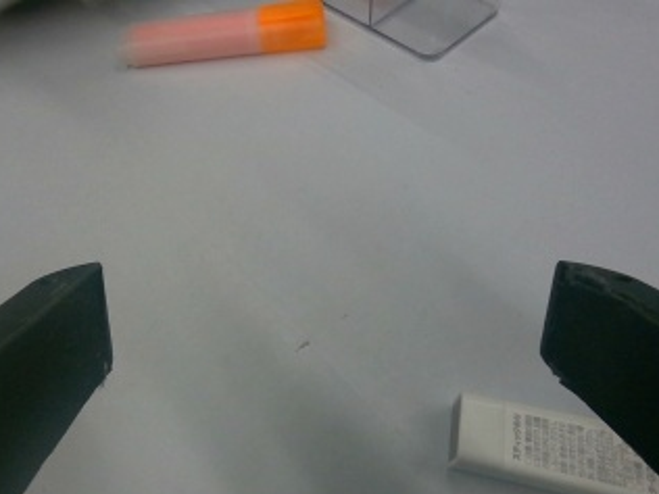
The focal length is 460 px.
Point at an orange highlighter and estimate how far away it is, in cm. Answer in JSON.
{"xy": [274, 28], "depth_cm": 23.9}
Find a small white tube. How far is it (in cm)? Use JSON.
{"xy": [557, 453], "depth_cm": 12.0}
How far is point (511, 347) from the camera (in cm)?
15.6
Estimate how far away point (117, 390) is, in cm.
16.5
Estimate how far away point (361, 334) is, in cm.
16.5
